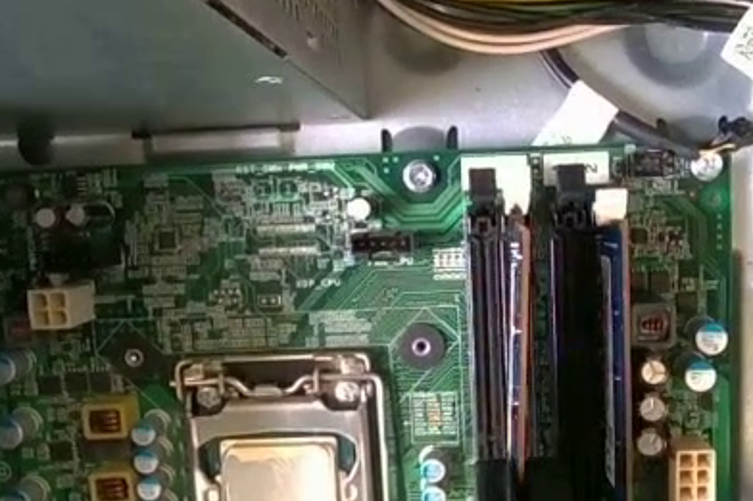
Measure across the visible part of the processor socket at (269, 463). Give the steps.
True size: about 5.0 cm
Edge pixels: (194, 475), (386, 447)
Size in the image = sqrt((386 - 194)^2 + (475 - 447)^2) = 194 px
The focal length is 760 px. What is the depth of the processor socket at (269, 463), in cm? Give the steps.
Depth = focal length * true size / size in the image = 760 * 5.0 / 194 = 19.6 cm
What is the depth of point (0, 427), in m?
0.190
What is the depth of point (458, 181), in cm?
19.1
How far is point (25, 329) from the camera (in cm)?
19.3
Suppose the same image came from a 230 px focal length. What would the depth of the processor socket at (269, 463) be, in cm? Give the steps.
Depth = focal length * true size / size in the image = 230 * 5.0 / 194 = 5.9 cm
